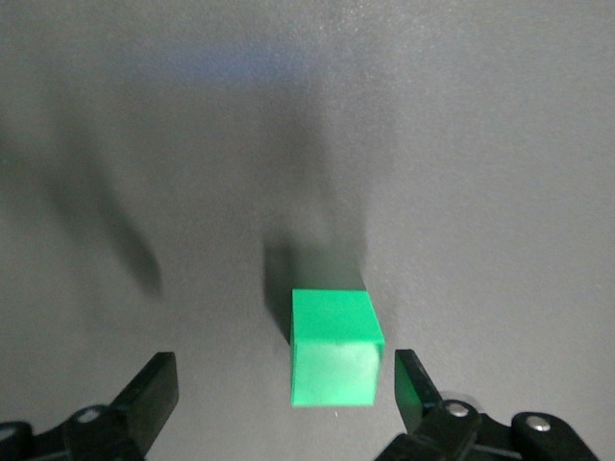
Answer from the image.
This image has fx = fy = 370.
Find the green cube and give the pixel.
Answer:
[332, 351]
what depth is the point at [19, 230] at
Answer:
5.7 inches
